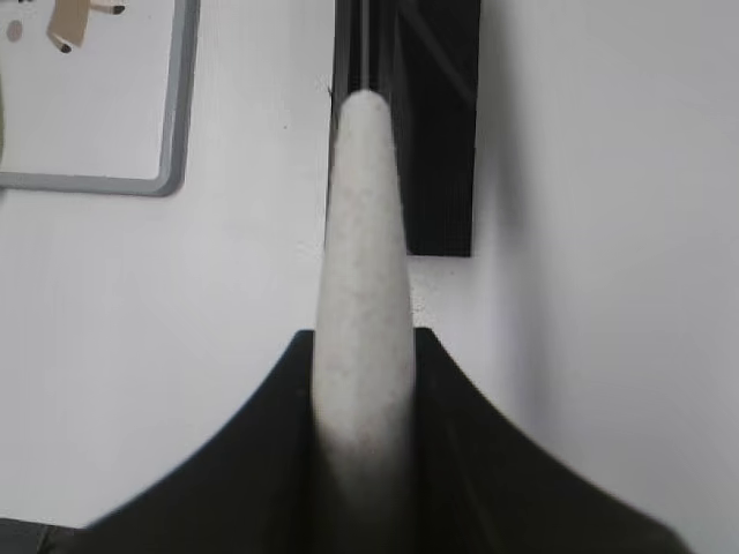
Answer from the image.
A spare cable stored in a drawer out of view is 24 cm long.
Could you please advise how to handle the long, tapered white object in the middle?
Please hold it gently but firmly around its thicker part, keeping it steady as you move it.
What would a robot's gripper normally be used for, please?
Grasping and holding objects
Along the viewing direction, how far away is the handle at pixel (368,287), in cm? Return JSON.
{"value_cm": 10.2}
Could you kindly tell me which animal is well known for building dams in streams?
The beaver
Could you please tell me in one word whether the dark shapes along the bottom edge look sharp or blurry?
Blurry
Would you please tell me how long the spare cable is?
24 cm
